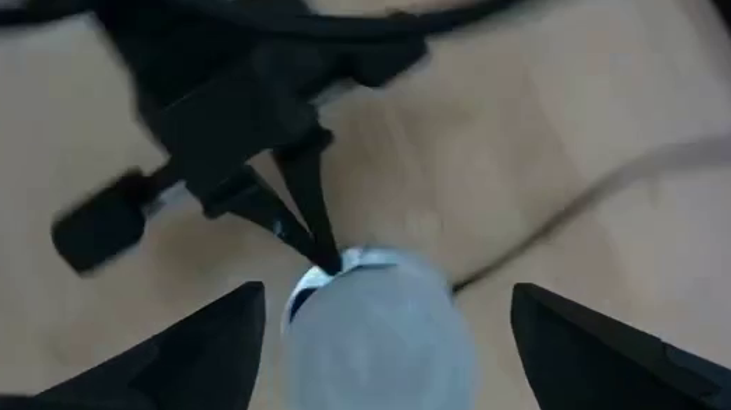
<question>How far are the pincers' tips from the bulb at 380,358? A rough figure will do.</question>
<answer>roughly 1 in</answer>
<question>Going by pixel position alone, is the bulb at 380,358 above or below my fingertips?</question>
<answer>below</answer>
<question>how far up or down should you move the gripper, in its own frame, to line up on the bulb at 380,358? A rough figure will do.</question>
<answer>1 in down</answer>
